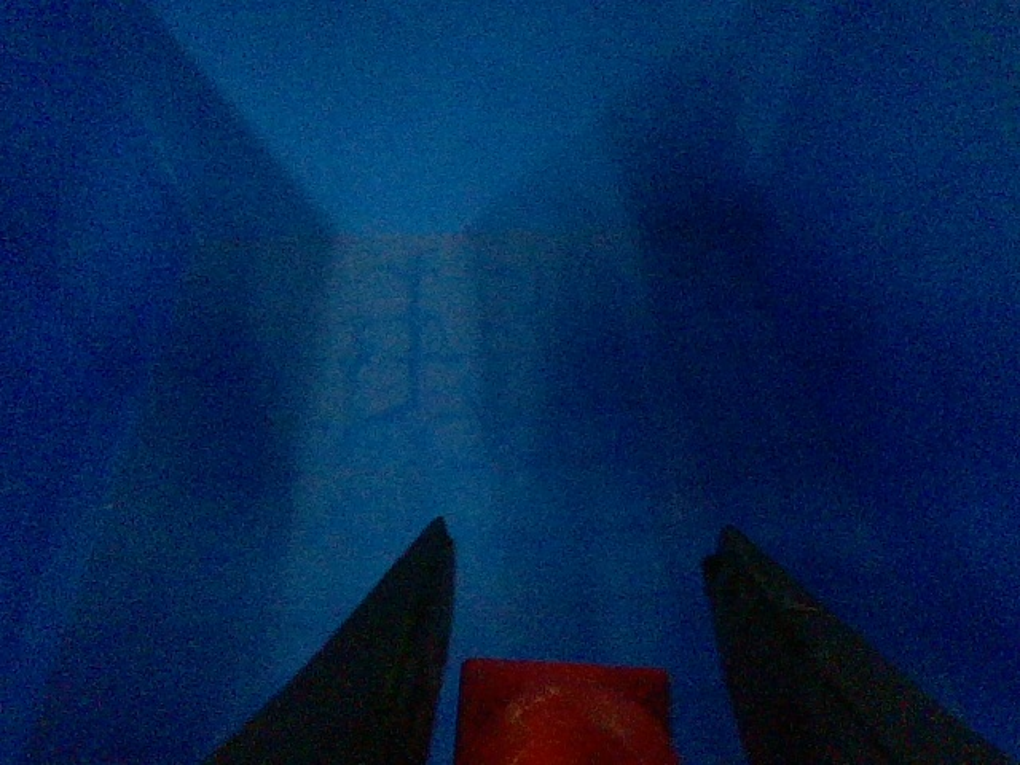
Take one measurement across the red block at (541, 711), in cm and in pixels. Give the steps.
Real size ~ 2.9 cm
Endpoints: (458, 711), (668, 711)
Size in the image = 668 - 458 = 210 px
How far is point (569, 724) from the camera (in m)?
0.076
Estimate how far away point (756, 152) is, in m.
0.347
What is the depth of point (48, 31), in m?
0.231
